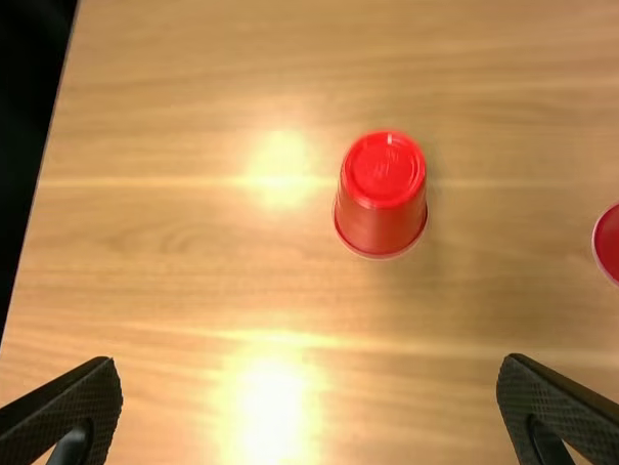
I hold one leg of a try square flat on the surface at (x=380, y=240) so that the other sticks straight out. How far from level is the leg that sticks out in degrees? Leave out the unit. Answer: 8
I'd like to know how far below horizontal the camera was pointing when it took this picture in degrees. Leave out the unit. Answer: 74
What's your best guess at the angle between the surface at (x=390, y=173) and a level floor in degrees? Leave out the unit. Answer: 3
